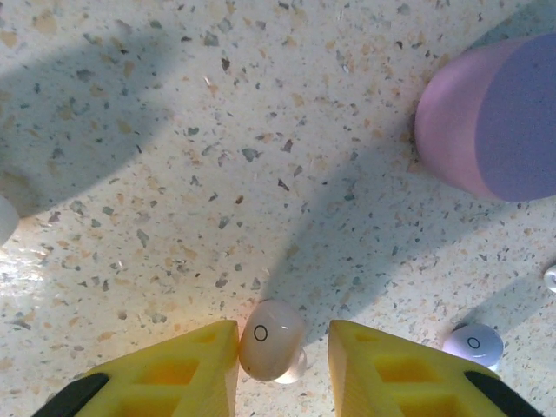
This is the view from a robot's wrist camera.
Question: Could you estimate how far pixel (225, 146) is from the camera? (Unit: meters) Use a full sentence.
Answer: The depth of pixel (225, 146) is 0.081 metres.

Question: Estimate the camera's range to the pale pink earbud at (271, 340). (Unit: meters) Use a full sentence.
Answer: Measured from the camera, the pale pink earbud at (271, 340) is 0.090 metres away.

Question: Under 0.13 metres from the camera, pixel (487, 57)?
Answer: yes

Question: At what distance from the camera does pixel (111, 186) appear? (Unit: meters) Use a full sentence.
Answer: The distance from the camera to pixel (111, 186) comes out to 0.075 metres.

